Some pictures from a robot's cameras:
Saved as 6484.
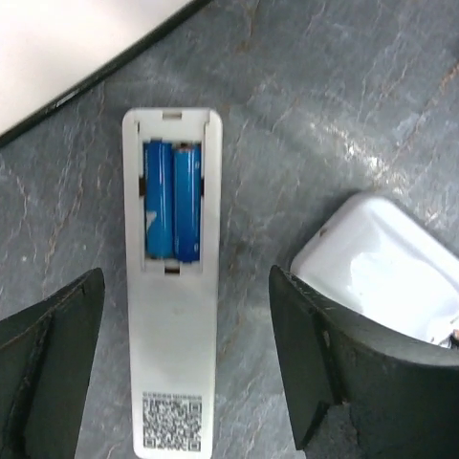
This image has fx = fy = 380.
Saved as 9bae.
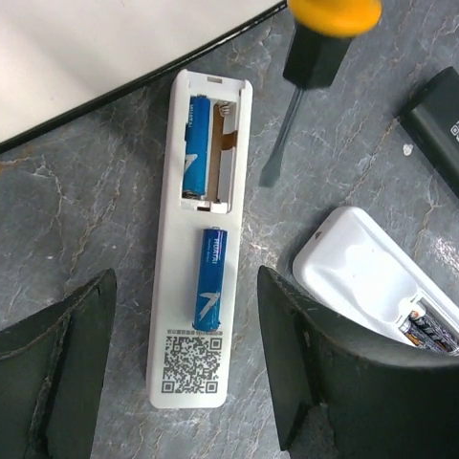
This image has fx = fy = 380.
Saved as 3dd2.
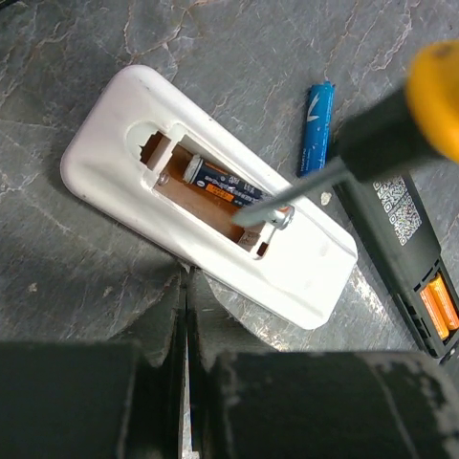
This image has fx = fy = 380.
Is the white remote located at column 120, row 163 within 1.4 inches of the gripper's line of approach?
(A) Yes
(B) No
(B)
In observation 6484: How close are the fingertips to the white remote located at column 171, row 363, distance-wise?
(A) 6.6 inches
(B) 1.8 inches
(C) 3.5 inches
(B)
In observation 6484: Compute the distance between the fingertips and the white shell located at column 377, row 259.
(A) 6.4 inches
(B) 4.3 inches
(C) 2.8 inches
(C)
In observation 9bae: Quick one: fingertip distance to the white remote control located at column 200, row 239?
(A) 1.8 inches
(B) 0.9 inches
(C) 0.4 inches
(B)
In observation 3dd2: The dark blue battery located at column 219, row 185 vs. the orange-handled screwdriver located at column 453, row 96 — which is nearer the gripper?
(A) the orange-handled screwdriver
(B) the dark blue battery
(B)
